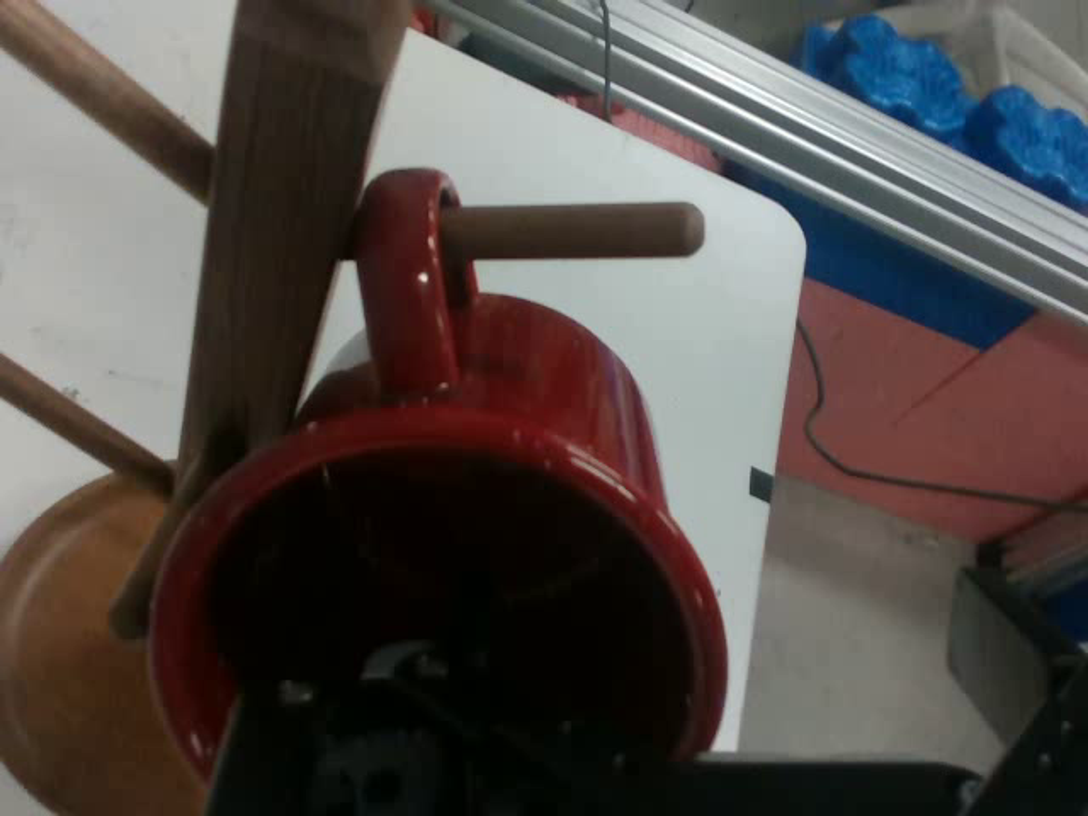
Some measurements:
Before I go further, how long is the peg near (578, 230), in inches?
About 1.8 inches.
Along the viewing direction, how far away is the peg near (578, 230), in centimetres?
About 17.5 centimetres.
